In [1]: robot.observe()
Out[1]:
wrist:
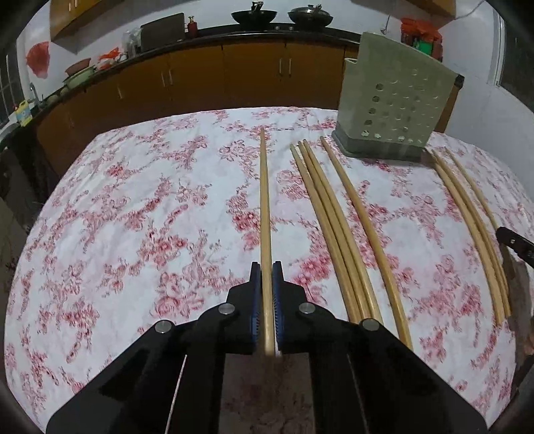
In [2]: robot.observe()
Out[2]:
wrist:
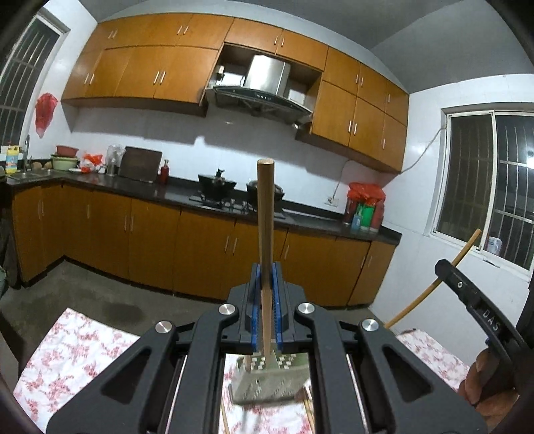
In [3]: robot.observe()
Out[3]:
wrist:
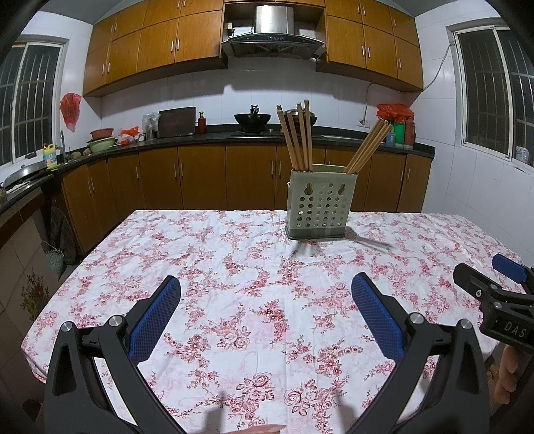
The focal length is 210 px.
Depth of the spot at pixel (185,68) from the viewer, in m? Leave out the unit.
1.441
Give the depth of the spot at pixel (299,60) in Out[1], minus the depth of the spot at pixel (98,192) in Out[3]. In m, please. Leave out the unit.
-0.330
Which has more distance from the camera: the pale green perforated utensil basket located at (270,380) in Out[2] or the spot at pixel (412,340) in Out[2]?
spot at pixel (412,340) in Out[2]
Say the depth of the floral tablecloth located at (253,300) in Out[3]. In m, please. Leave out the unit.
0.265
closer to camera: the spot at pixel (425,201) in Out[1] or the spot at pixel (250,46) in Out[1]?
spot at pixel (425,201) in Out[1]
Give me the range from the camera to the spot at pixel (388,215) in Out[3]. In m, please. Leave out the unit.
0.545
